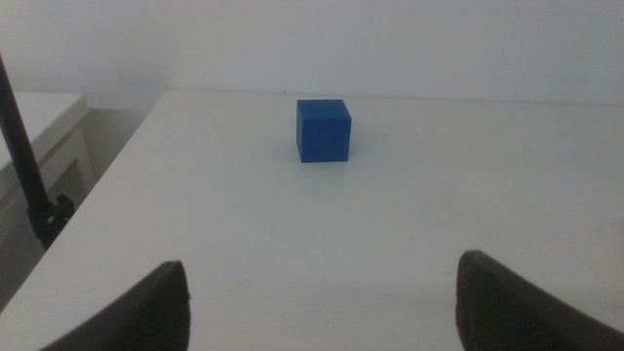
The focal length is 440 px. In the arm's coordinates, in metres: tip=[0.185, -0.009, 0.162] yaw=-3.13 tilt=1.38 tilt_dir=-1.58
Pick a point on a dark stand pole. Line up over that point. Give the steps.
Dark stand pole: at (23, 167)
Where the gripper would land: below the image
Gap right in the image: about -0.277 m
Gap up in the image: about 0.290 m
Image right, in the arm's axes = (cos(yaw), sin(yaw)) = (cos(-3.13), sin(-3.13)) = (-1.000, -0.012)
Image up, in the arm's axes = (-sin(yaw), cos(yaw)) = (0.012, -1.000)
Move = gap right * image right + gap up * image up = -0.277 * (-1.000, -0.012) + 0.290 * (0.012, -1.000) = (0.280, -0.287) m
Goal = tip + move = (0.185, -0.009) + (0.280, -0.287) = (0.465, -0.296) m
Distance to move = sqrt(0.280^2 + (-0.287)^2) = 0.401 m
Already lined up (within 0.02 m)? 0.401 >= 0.02, so no
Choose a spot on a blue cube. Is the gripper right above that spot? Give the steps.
Blue cube: at (324, 131)
Where the gripper would land: below the image
Gap right in the image: about 0.017 m
Gap up in the image: about 0.321 m
Image right, in the arm's axes = (cos(yaw), sin(yaw)) = (cos(-3.13), sin(-3.13)) = (-1.000, -0.012)
Image up, in the arm's axes = (-sin(yaw), cos(yaw)) = (0.012, -1.000)
Move = gap right * image right + gap up * image up = 0.017 * (-1.000, -0.012) + 0.321 * (0.012, -1.000) = (-0.013, -0.321) m
Goal = tip + move = (0.185, -0.009) + (-0.013, -0.321) = (0.172, -0.330) m
Distance to move = sqrt((-0.013)^2 + (-0.321)^2) = 0.321 m
Lined up (within 0.02 m)? 0.321 >= 0.02, so no
